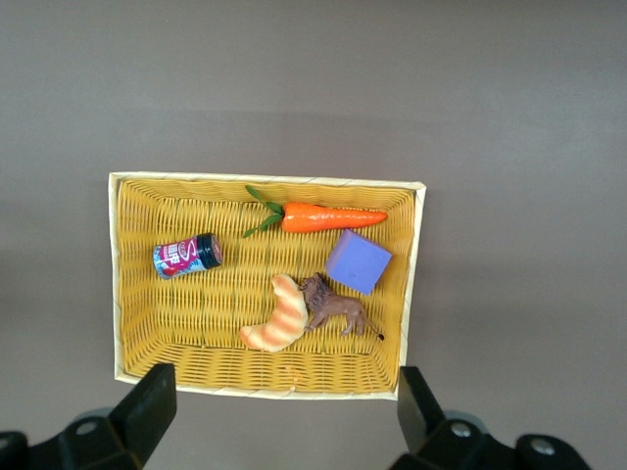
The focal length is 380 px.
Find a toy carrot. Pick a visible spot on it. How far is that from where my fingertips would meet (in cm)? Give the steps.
Where the fingertips would meet: pixel (290, 374), depth ~ 16.4 cm
Toy carrot: pixel (299, 217), depth ~ 49.8 cm
Ahead = object depth - fingertip depth = 49.8 - 16.4 = 33.4 cm
Right of the fingertips ~ -1.1 cm
Down from the fingertips ~ -8.4 cm
Total distance = sqrt(ahead**2 + right**2 + down**2) = sqrt(33.4**2 + (-1.1)**2 + (-8.4)**2) = 34.5 cm
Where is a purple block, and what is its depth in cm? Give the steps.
Position in the image: (358, 261)
Opposite edges: (333, 249), (380, 275)
Size in pixels = sqrt((380 - 333)**2 + (275 - 249)**2) = 54 px
Real size ~ 7.0 cm
Distance = focal length * real size / size in pixels = 380 * 7.0 / 54 = 49.3 cm
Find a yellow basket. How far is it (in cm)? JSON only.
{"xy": [183, 320], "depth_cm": 55.5}
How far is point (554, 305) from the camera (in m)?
0.558
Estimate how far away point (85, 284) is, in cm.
54.9
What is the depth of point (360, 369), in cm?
53.7
